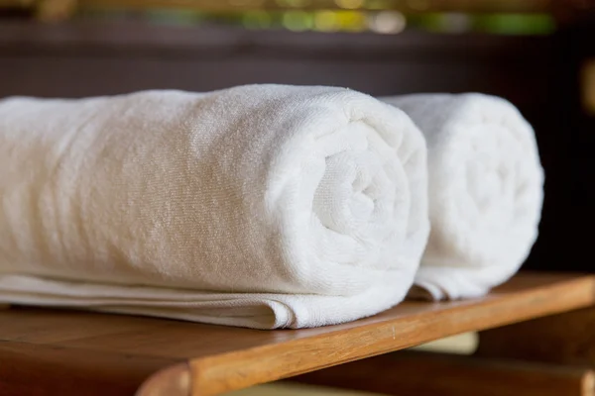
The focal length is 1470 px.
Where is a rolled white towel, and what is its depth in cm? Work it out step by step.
Position in the image: (476, 190)
Edges: (472, 93), (478, 295)
Size in pixels = √((478 − 472)² + (295 − 93)²) = 202 px
True size ≈ 12.5 cm
Depth = focal length × true size / size in pixels = 1470 × 12.5 / 202 = 91.0 cm
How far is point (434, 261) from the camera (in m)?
0.893
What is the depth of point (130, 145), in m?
0.799
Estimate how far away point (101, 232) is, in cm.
80.0
